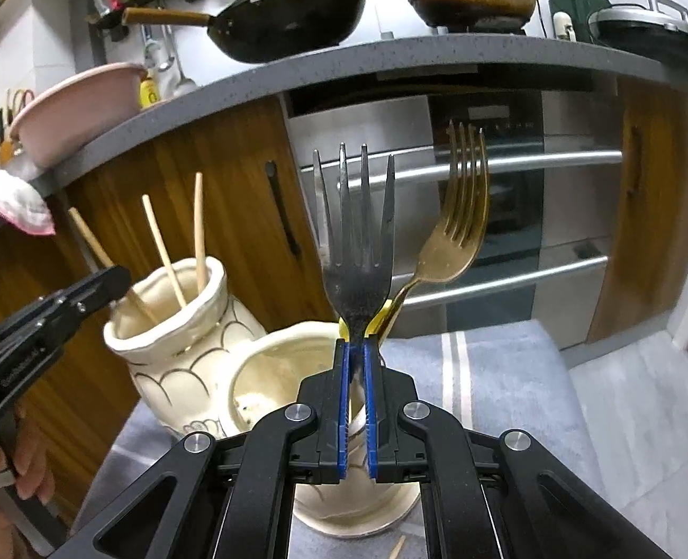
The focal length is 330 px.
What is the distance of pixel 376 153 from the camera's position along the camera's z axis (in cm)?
44.3

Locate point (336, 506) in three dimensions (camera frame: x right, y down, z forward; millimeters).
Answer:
(-5, 110, 130)

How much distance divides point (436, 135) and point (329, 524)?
1.545 ft

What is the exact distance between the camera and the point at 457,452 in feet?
0.210

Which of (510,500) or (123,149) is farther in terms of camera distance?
(123,149)

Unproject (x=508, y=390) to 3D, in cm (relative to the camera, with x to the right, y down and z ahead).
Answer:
(13.3, 9.3, 23.2)

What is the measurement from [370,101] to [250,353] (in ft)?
1.261

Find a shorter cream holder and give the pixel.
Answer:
[278,368]

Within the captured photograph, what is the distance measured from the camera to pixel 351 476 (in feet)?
0.397

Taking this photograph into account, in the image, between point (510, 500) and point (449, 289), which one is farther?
point (449, 289)

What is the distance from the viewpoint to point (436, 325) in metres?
0.604

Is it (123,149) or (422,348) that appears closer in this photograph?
(422,348)

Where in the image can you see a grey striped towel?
(516, 384)

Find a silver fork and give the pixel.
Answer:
[354, 236]

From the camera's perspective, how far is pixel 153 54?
0.725m

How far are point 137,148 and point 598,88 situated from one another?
2.638 feet

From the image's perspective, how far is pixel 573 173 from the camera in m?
0.443

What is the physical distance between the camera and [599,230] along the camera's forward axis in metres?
0.500

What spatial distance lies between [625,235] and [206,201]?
2.690 feet

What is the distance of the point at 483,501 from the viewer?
4.8cm

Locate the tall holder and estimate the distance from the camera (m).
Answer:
(172, 331), 0.135 m

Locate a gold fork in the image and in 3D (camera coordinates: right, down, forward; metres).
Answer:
(455, 231), at (0.042, -0.018, 0.117)
